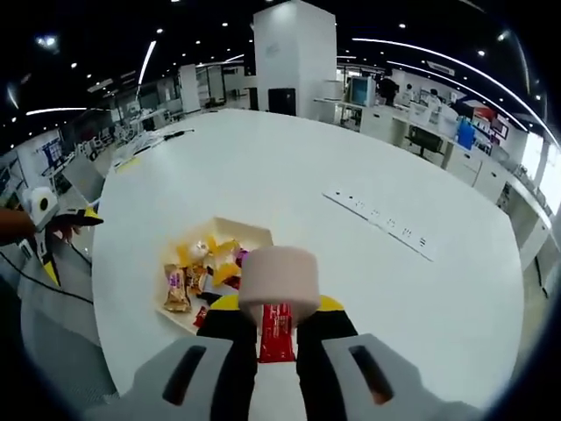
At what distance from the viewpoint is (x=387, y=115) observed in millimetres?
1664

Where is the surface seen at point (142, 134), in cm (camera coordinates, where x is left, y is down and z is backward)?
(103.1, -59.4, -103.9)

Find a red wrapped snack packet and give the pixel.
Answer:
(276,334)

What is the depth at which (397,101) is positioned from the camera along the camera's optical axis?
406.3cm

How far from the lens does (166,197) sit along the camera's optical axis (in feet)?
1.484

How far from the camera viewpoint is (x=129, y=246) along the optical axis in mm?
316

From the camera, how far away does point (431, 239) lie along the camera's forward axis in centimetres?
30.4

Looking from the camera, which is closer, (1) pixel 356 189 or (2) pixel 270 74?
(1) pixel 356 189

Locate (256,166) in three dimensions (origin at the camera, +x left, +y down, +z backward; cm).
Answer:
(6.8, -14.5, -56.1)

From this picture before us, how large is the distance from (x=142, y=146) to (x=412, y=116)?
2503 millimetres

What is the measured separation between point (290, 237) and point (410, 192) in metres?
0.389

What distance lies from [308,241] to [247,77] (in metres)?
3.983

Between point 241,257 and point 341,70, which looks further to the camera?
point 341,70

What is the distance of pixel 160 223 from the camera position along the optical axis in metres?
0.375

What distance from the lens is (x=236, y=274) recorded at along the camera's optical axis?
0.780 feet

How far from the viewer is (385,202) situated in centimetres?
40.7

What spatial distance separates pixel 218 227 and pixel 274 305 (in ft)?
0.955

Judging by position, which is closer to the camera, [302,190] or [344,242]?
[344,242]
